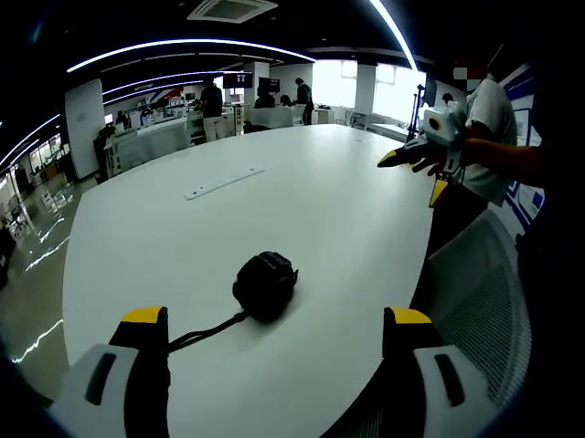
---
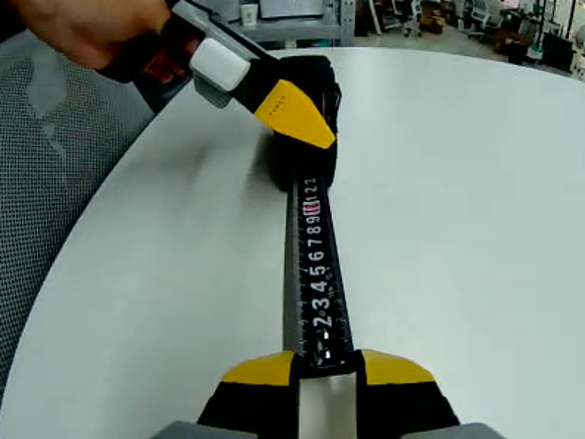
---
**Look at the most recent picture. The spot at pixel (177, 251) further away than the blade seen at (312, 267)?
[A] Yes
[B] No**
A

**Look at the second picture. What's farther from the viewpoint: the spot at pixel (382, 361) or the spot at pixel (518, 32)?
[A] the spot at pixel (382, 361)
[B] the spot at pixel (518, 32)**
B

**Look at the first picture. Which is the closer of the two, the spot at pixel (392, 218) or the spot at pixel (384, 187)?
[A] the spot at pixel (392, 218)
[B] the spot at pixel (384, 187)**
A

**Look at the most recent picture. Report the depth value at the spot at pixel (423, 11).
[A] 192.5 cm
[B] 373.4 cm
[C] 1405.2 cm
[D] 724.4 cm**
B

